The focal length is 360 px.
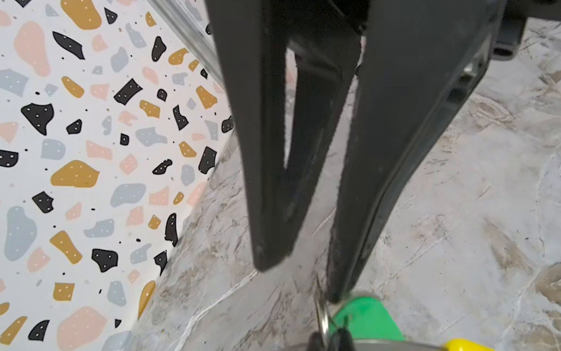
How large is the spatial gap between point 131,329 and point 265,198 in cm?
61.7

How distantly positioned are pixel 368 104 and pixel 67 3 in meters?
0.679

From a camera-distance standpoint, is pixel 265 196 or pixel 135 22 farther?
pixel 135 22

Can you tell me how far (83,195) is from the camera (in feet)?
1.937

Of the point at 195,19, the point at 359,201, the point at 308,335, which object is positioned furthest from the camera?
the point at 195,19

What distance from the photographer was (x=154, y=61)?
698mm

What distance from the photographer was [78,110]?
597 millimetres

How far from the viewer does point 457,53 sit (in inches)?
2.26

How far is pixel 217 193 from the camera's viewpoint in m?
0.674

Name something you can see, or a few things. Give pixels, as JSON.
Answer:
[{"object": "green-tagged key", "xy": [369, 322]}]

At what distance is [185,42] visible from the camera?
2.475 feet

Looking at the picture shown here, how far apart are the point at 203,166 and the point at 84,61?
0.269 meters

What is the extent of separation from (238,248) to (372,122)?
1.650 feet

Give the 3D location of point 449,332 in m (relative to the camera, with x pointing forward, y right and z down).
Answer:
(0.315, 0.155, 0.133)

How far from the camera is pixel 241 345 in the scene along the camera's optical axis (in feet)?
1.481

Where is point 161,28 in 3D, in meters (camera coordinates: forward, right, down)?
(0.717, -0.228, -0.270)

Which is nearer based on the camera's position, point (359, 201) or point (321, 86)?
point (359, 201)

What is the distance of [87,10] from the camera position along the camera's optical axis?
0.617 m
